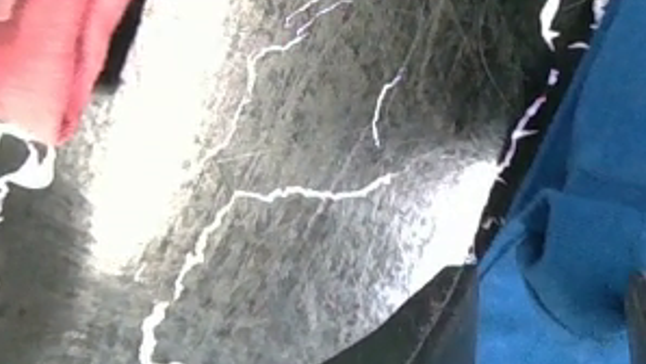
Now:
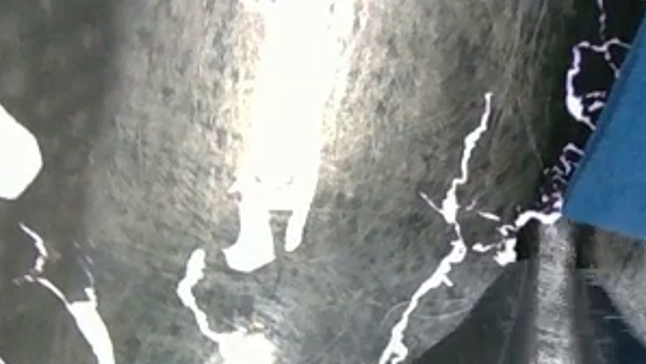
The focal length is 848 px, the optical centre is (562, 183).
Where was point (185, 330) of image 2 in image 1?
out of view
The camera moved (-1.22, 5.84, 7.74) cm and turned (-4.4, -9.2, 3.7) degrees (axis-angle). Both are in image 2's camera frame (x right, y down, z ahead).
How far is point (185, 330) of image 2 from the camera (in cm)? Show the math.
Match in image 1: out of view, so can't triangulate
Depth ≈ 15.9 cm
